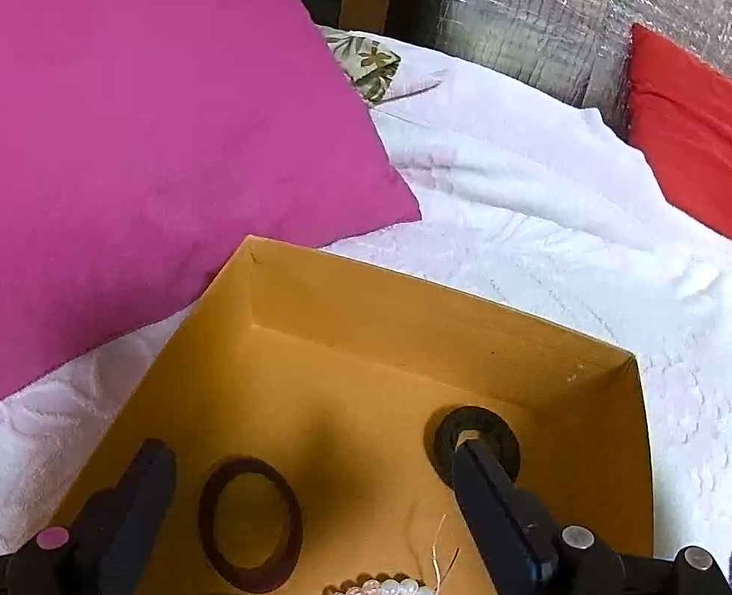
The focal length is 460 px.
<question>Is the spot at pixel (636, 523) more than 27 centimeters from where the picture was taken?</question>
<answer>no</answer>
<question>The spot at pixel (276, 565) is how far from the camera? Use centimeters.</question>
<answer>15.4 centimeters</answer>
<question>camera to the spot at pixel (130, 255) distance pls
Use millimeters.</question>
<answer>192 millimeters</answer>
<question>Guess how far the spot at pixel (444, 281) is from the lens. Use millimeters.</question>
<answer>316 millimeters</answer>
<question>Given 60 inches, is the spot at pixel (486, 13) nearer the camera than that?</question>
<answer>yes</answer>
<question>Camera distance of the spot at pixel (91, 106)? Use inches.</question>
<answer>7.0 inches</answer>
